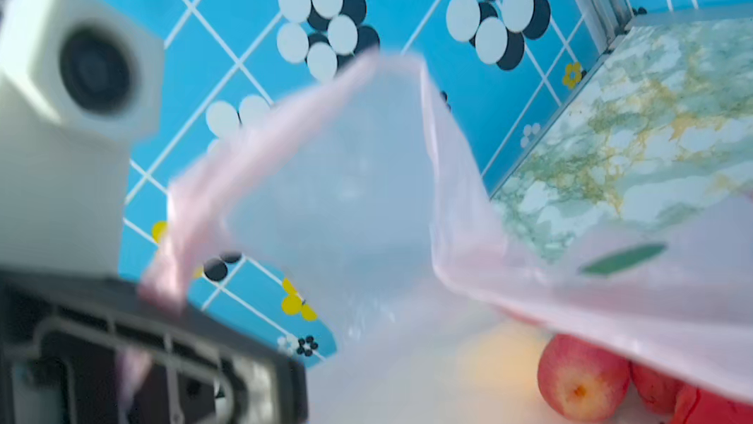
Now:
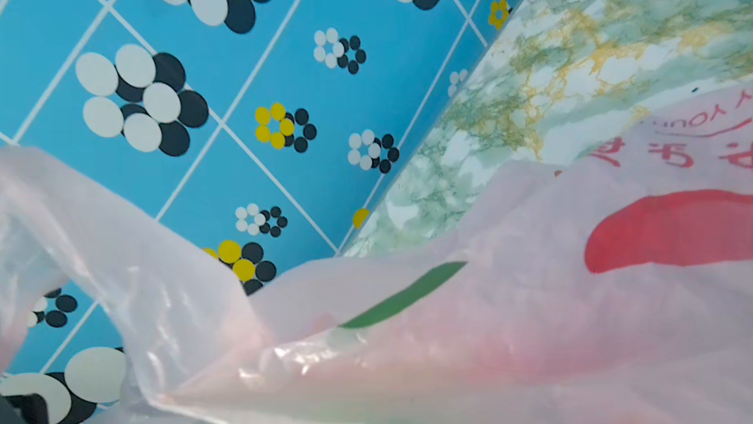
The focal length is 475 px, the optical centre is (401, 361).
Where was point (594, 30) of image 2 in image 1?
[673, 100]
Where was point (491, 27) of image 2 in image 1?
[565, 88]
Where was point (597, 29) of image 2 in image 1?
[676, 100]
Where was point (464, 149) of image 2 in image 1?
[542, 198]
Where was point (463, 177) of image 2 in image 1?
[542, 224]
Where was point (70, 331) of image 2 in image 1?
hidden
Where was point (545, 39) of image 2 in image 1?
[623, 105]
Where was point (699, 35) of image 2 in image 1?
out of view
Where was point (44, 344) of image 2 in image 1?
hidden
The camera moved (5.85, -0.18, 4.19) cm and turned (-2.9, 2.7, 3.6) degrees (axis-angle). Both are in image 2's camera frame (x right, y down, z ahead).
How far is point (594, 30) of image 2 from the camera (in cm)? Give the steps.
Match in image 1: (673, 100)
Lens distortion: small, but non-square pixels can throw off triangulation
Depth by eye ≈ 43.6 cm
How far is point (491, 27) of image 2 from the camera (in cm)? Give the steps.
Match in image 1: (565, 88)
Lens distortion: small, but non-square pixels can throw off triangulation
Depth by eye ≈ 61.9 cm
